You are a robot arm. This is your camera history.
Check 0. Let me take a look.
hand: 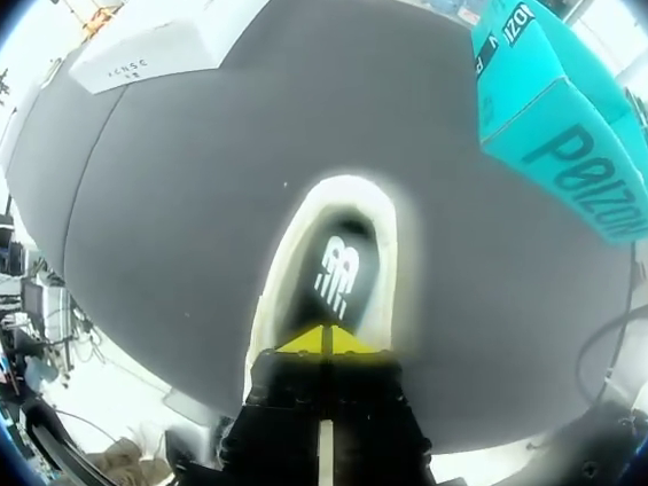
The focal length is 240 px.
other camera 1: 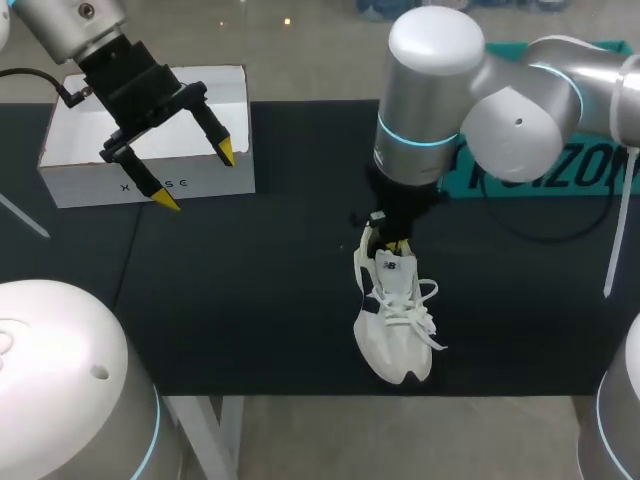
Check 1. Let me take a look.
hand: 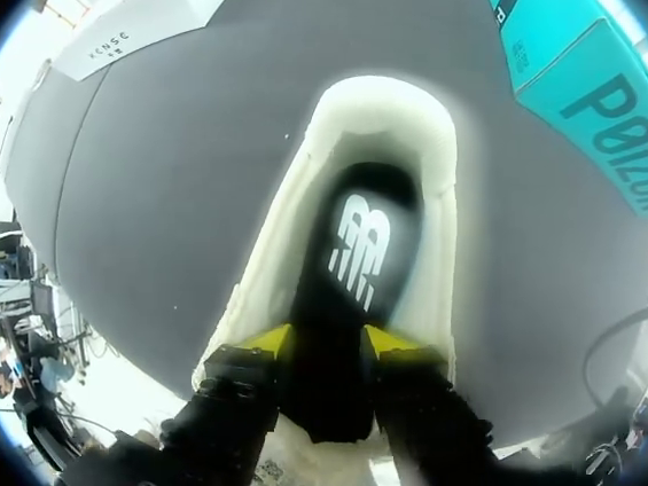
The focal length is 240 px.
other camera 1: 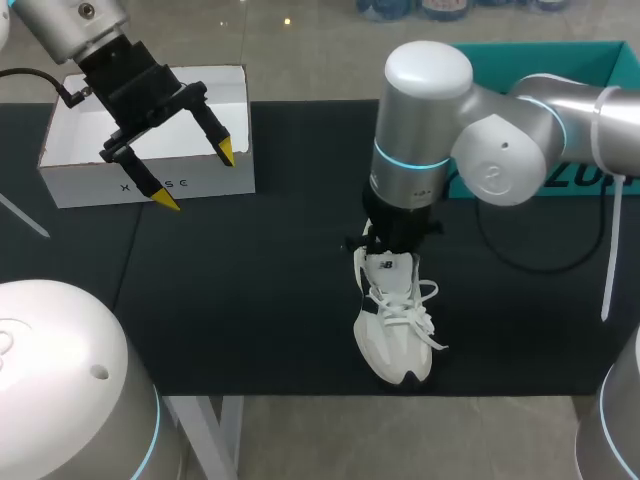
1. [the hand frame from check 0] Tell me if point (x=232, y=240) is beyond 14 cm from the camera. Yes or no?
yes
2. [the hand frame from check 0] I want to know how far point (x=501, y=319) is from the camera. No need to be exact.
22 cm
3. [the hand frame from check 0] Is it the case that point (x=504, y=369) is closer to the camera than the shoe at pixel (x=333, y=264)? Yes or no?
no
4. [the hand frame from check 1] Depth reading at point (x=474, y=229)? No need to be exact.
16 cm
